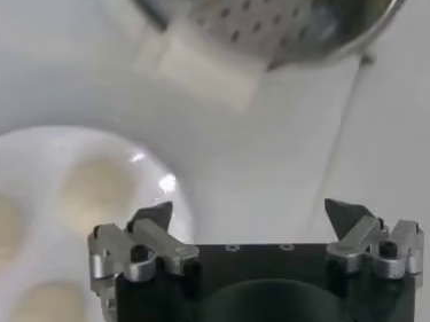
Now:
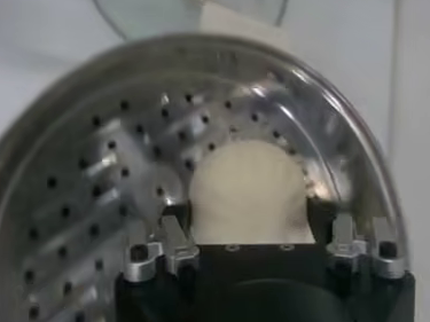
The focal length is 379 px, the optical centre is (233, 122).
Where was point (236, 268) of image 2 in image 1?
on the gripper
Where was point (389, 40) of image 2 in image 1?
out of view
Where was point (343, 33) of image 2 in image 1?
out of view
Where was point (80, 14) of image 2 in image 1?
out of view
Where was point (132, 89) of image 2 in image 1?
out of view
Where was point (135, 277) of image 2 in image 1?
on the gripper
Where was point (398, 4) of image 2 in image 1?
out of view
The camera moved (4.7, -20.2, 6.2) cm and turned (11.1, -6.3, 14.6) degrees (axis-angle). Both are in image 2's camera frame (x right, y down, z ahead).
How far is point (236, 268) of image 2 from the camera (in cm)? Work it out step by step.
In image 1: it moves with the camera, so can't triangulate
Estimated depth ≈ 14.7 cm
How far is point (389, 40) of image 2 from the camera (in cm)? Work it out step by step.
In image 1: out of view, so can't triangulate
Estimated depth ≈ 62.0 cm
